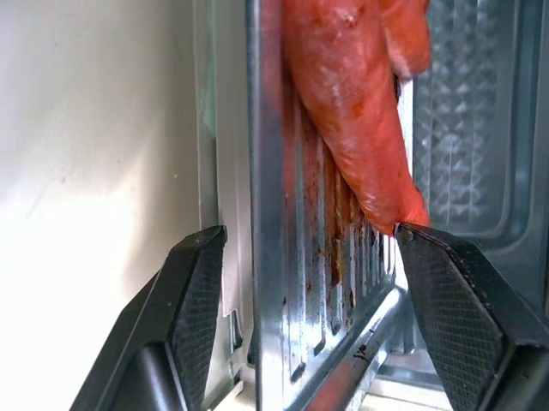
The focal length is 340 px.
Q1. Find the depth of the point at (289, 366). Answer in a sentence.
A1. That's 9.1 centimeters.

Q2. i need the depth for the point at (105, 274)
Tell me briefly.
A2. Estimated at 10.2 centimeters.

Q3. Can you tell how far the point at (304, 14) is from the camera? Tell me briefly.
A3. Close to 7.2 centimeters.

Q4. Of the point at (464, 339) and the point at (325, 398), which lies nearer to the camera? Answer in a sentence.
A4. The point at (464, 339) is nearer.

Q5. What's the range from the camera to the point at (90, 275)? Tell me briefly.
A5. 9.9 centimeters or so.

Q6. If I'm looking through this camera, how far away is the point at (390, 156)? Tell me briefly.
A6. 10.1 centimeters from the camera.

